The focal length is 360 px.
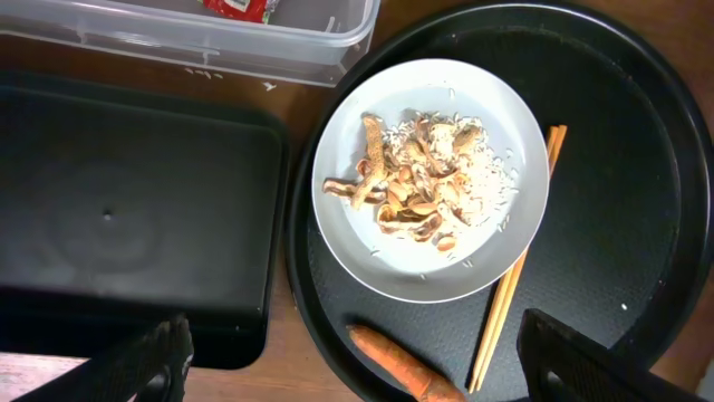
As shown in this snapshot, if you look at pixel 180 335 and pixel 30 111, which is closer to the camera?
pixel 180 335

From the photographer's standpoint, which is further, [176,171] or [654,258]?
[654,258]

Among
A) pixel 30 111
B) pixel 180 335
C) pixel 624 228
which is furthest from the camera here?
pixel 624 228

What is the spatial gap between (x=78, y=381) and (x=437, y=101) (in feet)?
0.879

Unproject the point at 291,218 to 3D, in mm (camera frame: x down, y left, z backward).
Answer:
(12, 49, -269)

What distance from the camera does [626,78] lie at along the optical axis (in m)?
0.302

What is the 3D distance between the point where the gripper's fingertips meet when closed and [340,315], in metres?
0.214

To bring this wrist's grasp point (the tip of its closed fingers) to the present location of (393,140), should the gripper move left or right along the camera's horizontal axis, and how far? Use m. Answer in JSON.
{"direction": "right", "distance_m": 0.028}

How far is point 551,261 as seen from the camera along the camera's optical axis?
1.035ft

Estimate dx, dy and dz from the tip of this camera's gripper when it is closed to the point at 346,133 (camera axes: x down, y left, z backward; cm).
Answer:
(-8.5, 0.8, -17.7)

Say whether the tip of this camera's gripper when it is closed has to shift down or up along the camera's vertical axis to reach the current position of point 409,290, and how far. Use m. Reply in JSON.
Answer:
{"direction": "down", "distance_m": 0.038}

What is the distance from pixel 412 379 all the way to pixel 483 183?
16.9 cm

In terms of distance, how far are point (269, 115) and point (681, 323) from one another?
0.398 meters

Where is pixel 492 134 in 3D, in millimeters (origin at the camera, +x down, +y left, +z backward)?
(-53, -107, -287)

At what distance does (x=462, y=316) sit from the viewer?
0.312 m

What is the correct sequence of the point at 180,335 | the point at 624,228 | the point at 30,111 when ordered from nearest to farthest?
the point at 180,335 → the point at 30,111 → the point at 624,228

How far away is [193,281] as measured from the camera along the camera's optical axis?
28.7 centimetres

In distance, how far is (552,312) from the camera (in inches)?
12.68

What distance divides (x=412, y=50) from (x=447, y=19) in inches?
1.32

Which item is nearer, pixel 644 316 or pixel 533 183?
pixel 533 183

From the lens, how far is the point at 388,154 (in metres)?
0.275

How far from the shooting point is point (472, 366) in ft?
1.050

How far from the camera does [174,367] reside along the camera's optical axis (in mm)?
86

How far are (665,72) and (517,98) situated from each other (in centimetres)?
13.4

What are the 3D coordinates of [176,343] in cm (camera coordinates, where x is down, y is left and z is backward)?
(3.4, 4.4, -8.7)

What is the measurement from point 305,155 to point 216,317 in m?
0.151

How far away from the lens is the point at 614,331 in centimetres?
33.1
